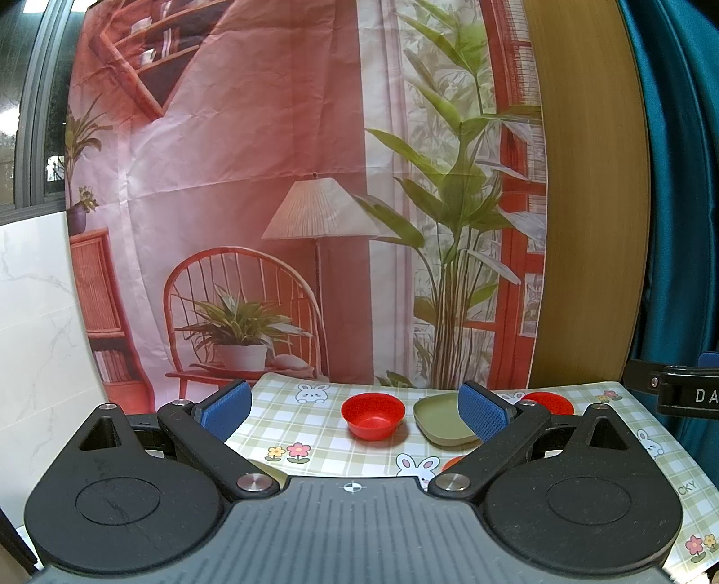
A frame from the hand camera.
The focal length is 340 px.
The spot at pixel x=342, y=18 has a depth from the camera of 488 millimetres.
The distance from the camera to the table at x=315, y=431 is 570 millimetres.
The red bowl at x=373, y=416 is at a depth of 599 millimetres.
